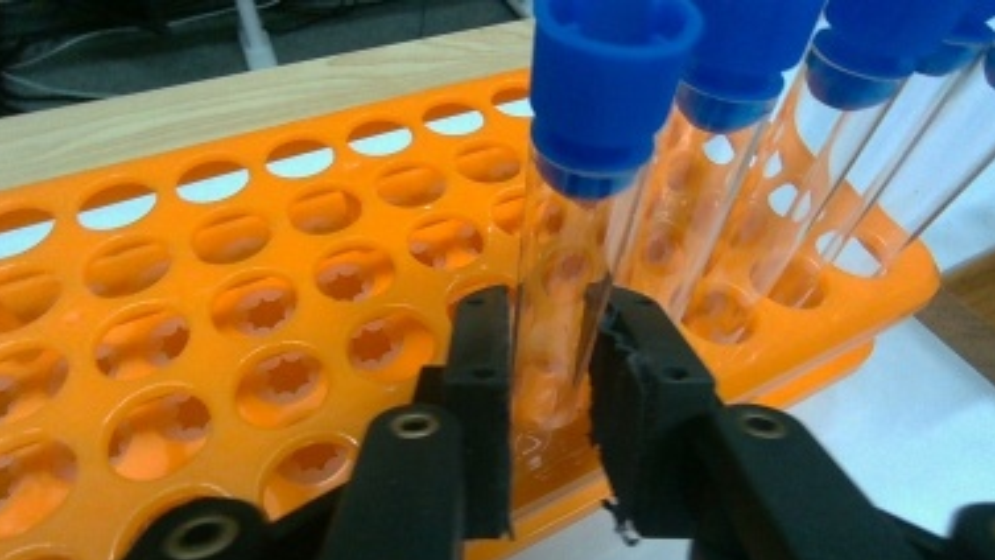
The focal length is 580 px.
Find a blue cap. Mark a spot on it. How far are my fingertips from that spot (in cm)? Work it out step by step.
Where the fingertips would meet: at (547, 356), depth ≈ 11.4 cm
Blue cap: at (589, 157), depth ≈ 5.5 cm
Forward = object depth − fingertip depth = 5.5 − 11.4 = -5.9 cm
Right of the fingertips ≈ -0.1 cm
Down from the fingertips ≈ -2.3 cm
Straight-line distance = √(forward² + right² + down²) = √((-5.9)² + (-0.1)² + (-2.3)²) = 6.3 cm
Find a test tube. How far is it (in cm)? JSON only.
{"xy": [756, 33], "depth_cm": 6.0}
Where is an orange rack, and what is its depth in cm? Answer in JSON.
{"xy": [201, 294], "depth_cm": 12.4}
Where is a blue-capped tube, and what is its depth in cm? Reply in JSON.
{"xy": [874, 43], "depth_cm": 7.5}
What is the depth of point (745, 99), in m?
0.065
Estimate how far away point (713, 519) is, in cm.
6.7
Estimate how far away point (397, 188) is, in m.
0.152
